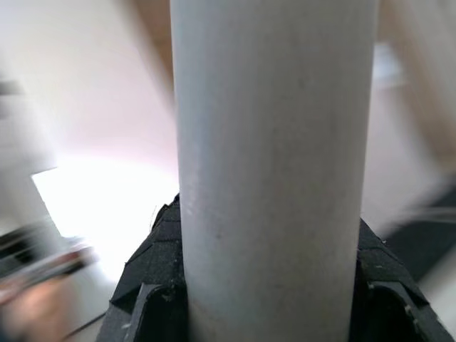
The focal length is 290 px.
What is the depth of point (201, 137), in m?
0.054
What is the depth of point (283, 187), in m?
0.052
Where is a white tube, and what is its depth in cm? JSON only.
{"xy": [273, 74], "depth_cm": 5.1}
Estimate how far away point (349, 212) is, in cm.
5.5
